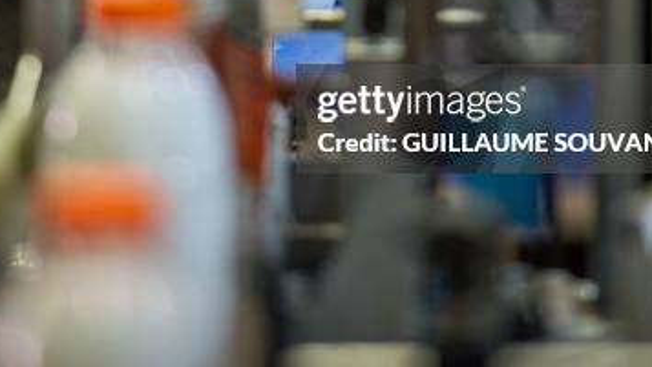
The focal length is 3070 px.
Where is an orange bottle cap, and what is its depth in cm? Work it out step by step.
Location: (97, 203)
Opposite edges: (33, 201), (163, 205)
Span in pixels = √((163 - 33)² + (205 - 201)²) = 130 px
Physical span ≈ 4.5 cm
Distance = focal length × physical span / span in pixels = 3070 × 4.5 / 130 = 106.3 cm
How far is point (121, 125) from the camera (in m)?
1.156
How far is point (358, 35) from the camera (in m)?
1.437
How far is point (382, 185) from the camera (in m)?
1.297
